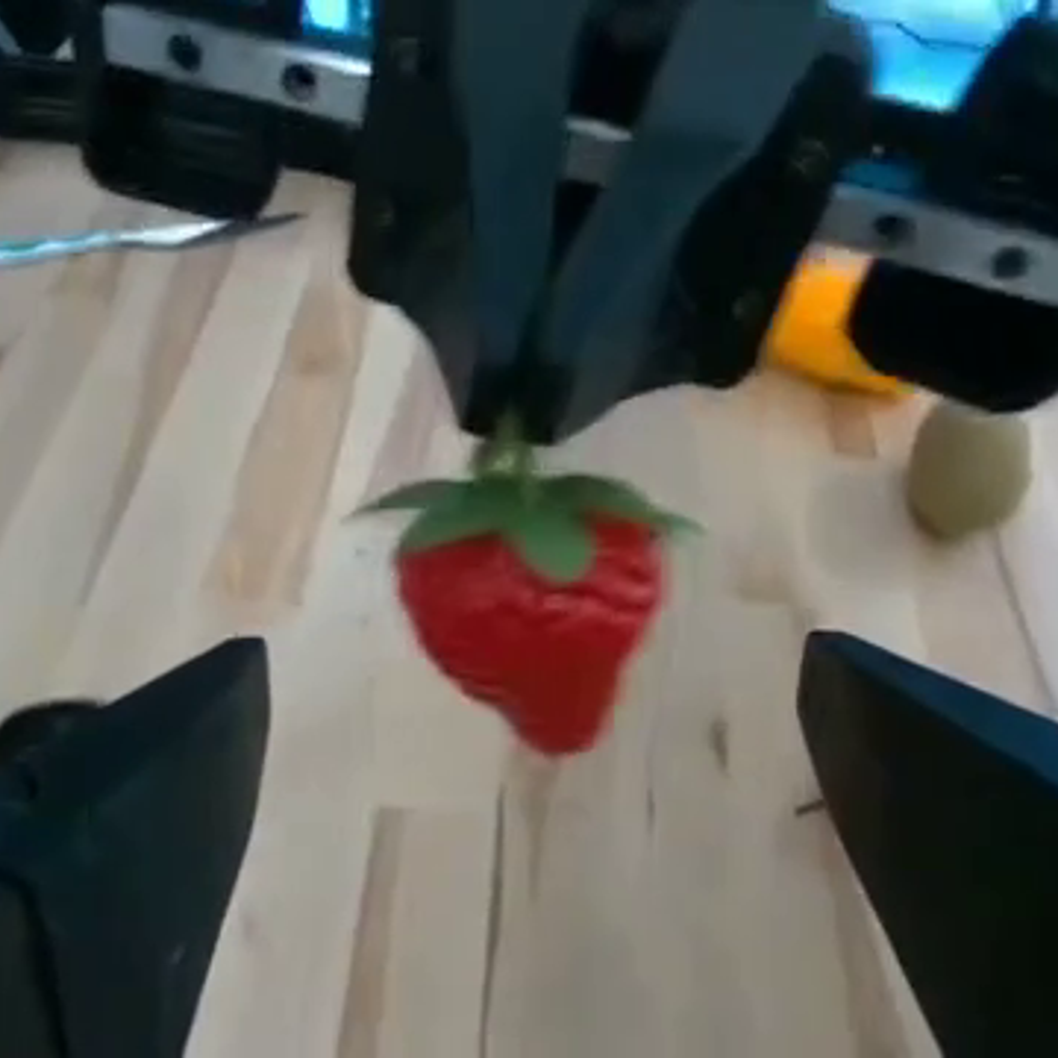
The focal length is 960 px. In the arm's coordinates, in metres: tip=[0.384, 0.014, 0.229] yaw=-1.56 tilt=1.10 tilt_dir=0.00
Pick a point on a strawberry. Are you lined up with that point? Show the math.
Strawberry: pixel (533, 612)
Going straight down, the gripper lands at: (559, 699)
Error right in the image ≈ -0.003 m
Error up in the image ≈ 0.007 m
Image right, in the arm's axes = (cos(yaw), sin(yaw)) = (cos(-1.56), sin(-1.56)) = (0.011, -1.000)
Image up, in the arm's axes = (-sin(yaw), cos(yaw)) = (1.000, 0.011)
Move = error right · image right + error up · image up = -0.003 · (0.011, -1.000) + 0.007 · (1.000, 0.011) = (0.007, 0.003) m
Goal = tip + move = (0.384, 0.014) + (0.007, 0.003) = (0.391, 0.017) m
Length of the move = √(0.007² + 0.003²) = 0.008 m
Lined up (within 0.02 m)? 0.008 < 0.02, so yes
